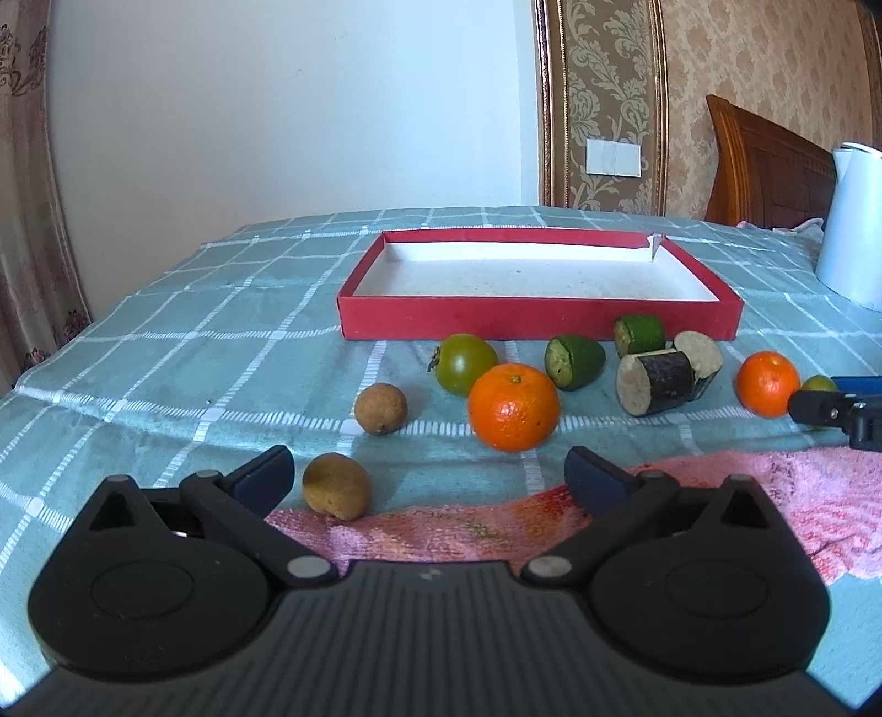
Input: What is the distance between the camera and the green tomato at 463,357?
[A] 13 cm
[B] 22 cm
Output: B
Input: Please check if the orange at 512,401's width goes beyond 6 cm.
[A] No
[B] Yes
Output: A
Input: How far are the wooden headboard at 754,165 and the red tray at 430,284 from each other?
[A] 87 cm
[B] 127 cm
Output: B
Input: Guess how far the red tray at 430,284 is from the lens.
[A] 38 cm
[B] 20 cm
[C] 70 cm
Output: A
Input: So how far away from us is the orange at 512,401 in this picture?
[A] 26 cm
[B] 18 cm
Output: B
